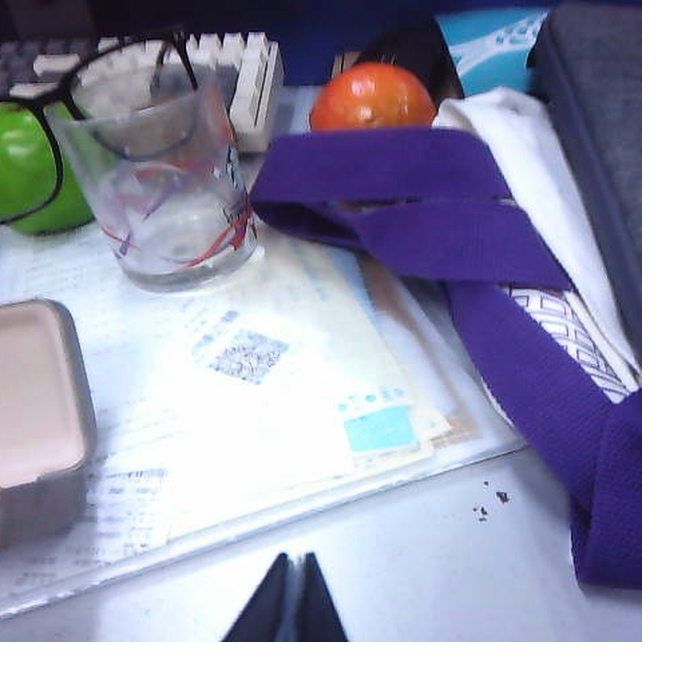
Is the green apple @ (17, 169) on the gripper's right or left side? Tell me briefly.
From what I can see, left.

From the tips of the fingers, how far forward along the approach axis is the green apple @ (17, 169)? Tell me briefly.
About 26.5 centimetres, forward only.

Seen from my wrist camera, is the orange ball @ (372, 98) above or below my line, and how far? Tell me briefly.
Roughly 0.7 centimetres up.

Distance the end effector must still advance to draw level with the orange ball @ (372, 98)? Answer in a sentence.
I'd say 30.3 centimetres.

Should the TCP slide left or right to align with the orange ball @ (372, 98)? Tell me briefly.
Easy: right.

